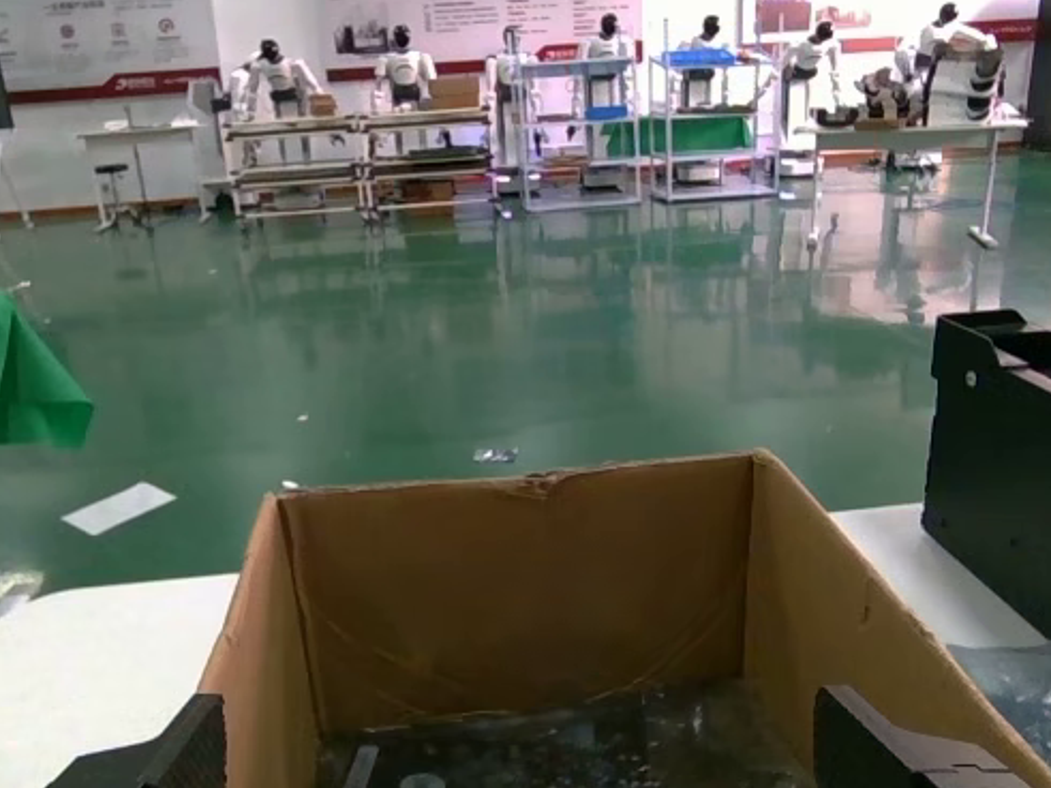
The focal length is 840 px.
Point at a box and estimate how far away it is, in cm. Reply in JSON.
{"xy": [394, 604], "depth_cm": 42.2}
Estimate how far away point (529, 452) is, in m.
2.656
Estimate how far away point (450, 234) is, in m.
5.803
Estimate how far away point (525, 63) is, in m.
6.081
